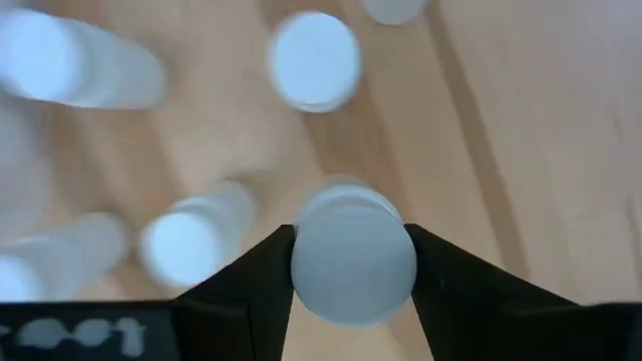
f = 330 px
Q1. Please report the left/right offset of the bottle located at <72, 65> from the gripper. No need to be exact.
A1. left 12 cm

Q2. Does the TCP fall short of the bottle located at <72, 65> after 7 cm along its heading?
A2. no

Q3. how far ahead along the gripper direction is the white cap located at <315, 56>
No need to be exact.
A3. ~4 cm

Q4. In the camera's picture, would you move the gripper up or down to point at the bottle located at <72, 65>?
A4. up

Q5. Homework: given the wrist camera view, must the robot's hand move up or down to point directly at the white cap located at <315, 56>?
A5. up

